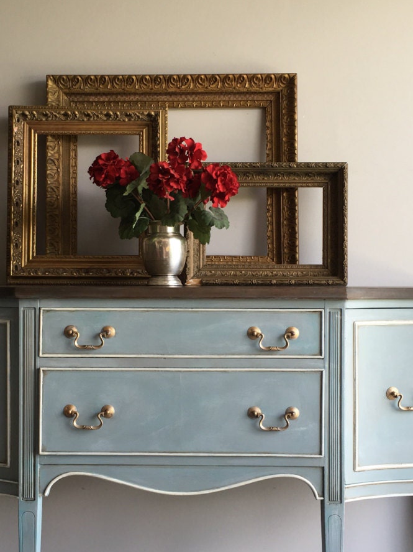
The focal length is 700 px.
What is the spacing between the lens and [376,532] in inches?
91.1

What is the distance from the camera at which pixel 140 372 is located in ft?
5.68

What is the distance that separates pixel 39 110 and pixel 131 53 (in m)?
0.36

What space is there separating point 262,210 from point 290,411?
80 cm

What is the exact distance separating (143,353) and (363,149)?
108 cm

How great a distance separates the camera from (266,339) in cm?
175

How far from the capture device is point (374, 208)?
2.33 meters

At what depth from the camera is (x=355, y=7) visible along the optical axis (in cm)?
234

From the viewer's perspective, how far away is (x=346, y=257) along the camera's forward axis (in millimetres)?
2176

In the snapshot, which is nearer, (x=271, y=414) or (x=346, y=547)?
(x=271, y=414)

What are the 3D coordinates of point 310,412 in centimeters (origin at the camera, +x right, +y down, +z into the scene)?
(26, 34, 174)

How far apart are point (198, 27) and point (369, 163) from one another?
71cm

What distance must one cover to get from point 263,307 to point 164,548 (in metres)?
1.03

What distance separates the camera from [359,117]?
2331mm

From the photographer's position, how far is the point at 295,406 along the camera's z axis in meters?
1.74

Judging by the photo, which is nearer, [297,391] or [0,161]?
[297,391]

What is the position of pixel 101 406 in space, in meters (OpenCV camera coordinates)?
(-0.26, 0.32, 1.73)

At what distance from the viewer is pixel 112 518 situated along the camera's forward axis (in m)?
2.31

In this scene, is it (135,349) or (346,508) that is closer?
(135,349)

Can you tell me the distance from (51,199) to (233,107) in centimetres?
66

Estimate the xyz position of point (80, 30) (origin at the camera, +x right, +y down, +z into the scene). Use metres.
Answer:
(-0.42, -0.81, 2.33)
